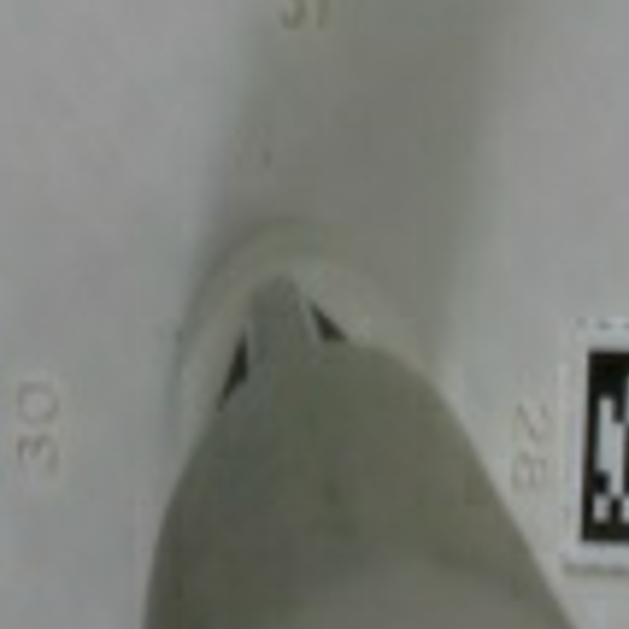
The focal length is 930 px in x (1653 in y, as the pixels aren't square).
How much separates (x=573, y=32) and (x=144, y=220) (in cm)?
7.6

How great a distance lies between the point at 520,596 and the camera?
0.07 m

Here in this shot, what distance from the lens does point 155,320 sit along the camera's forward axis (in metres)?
0.16

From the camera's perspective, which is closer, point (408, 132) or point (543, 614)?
point (543, 614)

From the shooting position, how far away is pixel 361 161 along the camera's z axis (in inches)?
6.30

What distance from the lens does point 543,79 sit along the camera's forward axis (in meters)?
0.16

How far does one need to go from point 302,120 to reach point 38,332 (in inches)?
1.92

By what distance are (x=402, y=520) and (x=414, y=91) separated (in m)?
0.10

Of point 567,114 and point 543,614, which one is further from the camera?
point 567,114

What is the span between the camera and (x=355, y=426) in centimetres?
8.4

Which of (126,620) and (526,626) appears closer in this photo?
(526,626)

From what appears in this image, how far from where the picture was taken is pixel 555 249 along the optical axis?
16.5 centimetres

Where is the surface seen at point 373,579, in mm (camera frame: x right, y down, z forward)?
(4, 11, 67)

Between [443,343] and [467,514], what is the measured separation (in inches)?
3.65

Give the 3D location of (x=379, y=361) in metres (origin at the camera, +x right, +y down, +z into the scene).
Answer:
(0.007, 0.003, 0.100)

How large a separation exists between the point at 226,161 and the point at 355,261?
0.02 metres

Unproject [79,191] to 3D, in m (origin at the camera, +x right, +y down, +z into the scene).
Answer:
(-0.039, -0.012, 0.156)

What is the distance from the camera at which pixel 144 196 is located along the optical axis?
6.18 inches

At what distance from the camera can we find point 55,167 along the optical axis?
0.15 metres

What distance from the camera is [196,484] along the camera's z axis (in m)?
0.10

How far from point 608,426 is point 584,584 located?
1.7 cm
